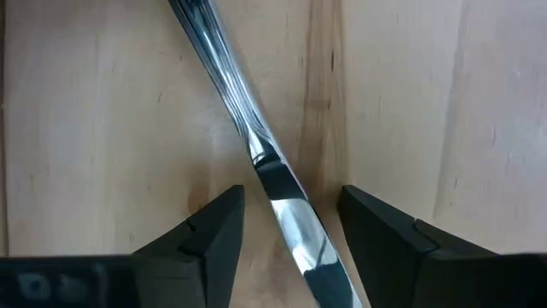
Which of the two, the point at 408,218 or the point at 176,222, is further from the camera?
the point at 176,222

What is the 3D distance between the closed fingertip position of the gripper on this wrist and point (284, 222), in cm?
1.9

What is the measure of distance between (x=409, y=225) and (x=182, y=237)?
57mm

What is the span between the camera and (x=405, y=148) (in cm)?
9.4

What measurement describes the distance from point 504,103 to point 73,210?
0.511 feet

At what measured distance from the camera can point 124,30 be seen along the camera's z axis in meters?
0.095

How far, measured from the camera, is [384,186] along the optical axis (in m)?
0.096

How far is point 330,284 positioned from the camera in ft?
0.307

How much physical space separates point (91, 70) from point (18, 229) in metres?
0.068

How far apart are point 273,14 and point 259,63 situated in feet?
0.054

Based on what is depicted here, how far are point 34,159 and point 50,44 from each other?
0.042 metres

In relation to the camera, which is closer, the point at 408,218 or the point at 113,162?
the point at 408,218

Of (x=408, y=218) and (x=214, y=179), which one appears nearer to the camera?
(x=408, y=218)

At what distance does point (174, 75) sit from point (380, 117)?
7.1cm

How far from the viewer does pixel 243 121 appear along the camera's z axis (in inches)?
3.55

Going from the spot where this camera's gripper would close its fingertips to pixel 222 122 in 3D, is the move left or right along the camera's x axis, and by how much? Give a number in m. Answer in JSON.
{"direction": "left", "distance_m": 0.028}

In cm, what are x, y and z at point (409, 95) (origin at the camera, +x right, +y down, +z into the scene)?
(4.6, -1.9, 9.2)

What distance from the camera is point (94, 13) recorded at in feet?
0.310

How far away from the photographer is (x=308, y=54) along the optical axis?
92 millimetres

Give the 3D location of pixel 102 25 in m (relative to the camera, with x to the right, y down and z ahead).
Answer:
(-0.058, -0.044, 0.095)

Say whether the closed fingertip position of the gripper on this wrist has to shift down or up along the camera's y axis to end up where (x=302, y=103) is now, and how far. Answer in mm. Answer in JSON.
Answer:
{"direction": "up", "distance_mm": 35}

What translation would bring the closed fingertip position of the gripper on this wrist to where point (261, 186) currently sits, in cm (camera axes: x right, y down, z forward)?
(-1.4, -0.7, -1.1)

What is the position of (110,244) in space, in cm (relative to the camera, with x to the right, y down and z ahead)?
(-6.1, 3.4, 10.4)

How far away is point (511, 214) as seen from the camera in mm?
95

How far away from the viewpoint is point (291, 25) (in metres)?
0.091
